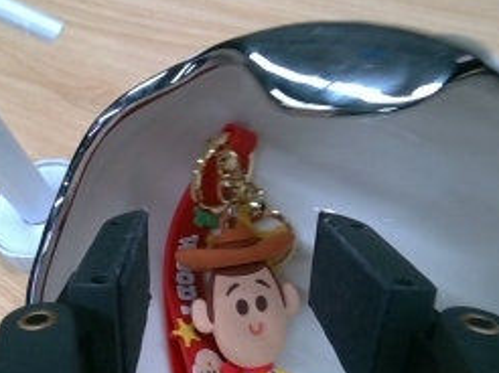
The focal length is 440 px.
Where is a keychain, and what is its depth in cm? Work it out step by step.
Location: (230, 309)
Edges: (168, 293), (291, 284)
Size in pixels = sqrt((291 - 168)^2 + (293 - 284)^2) = 123 px
Physical size: about 4.3 cm
Distance from the camera = focal length * physical size / size in pixels = 440 * 4.3 / 123 = 15.4 cm
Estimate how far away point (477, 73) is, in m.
0.085
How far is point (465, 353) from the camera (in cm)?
6.3
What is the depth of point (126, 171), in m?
0.127
